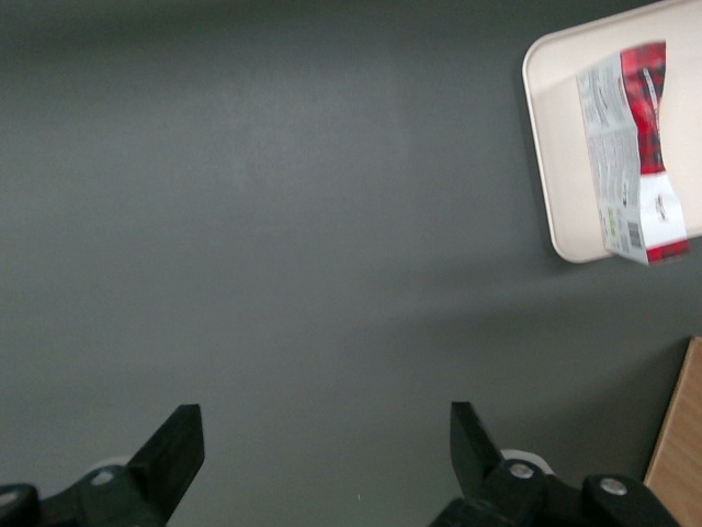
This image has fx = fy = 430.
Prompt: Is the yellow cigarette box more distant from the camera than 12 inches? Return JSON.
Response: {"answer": null}

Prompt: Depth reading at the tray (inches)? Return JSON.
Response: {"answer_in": 20.1}

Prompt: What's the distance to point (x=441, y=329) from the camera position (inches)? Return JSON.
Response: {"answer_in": 22.3}

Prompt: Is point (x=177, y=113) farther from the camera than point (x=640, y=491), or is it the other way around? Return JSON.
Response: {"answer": "point (x=177, y=113)"}

